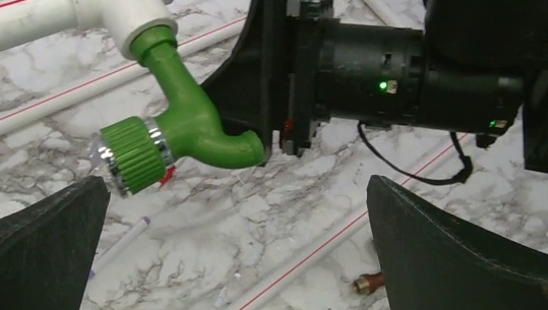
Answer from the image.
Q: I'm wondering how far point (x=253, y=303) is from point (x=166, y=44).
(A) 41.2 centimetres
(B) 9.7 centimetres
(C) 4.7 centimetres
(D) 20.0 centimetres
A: A
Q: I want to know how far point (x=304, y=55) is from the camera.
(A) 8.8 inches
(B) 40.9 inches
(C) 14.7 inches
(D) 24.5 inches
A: A
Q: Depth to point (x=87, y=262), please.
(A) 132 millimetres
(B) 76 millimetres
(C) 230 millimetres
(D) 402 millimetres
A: A
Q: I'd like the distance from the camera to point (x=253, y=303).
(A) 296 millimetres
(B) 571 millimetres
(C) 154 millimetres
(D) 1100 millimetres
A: B
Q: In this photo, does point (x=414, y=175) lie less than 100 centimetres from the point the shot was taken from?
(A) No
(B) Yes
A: B
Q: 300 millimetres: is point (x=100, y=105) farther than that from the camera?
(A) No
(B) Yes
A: B
